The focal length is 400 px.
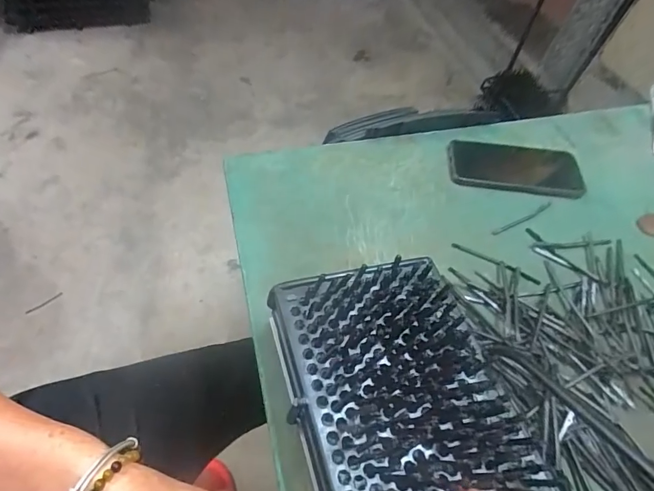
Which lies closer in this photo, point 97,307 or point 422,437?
point 422,437

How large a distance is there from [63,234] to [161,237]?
31.2 cm

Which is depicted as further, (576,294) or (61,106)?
(61,106)

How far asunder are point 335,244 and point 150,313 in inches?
28.87

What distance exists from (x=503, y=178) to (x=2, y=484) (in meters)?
0.590

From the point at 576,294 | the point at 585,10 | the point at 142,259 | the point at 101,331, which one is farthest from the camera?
the point at 585,10

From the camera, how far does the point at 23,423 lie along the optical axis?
0.229 m

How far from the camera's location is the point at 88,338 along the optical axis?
3.191 feet

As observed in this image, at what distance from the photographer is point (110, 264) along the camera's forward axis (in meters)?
1.063

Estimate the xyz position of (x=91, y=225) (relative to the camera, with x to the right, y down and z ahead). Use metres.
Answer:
(-0.720, -0.061, 1.136)

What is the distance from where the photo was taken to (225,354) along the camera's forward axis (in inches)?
22.33

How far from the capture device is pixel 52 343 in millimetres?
958

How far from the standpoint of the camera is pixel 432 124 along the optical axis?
1.945 ft

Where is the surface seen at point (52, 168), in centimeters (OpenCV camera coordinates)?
(-97.5, -27.5, 130.1)

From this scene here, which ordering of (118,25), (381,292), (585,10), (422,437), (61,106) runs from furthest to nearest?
(118,25)
(61,106)
(585,10)
(381,292)
(422,437)

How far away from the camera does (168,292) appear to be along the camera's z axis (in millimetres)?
1046

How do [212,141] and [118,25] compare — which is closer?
[212,141]

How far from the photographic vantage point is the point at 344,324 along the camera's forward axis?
319 mm

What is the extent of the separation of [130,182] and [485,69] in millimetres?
1419

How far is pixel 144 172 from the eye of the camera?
1.244 meters

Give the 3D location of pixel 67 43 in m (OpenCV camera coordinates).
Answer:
(-1.249, -0.975, 1.771)

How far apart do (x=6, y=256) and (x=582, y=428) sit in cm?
139.1

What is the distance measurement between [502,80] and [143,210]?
1.265m
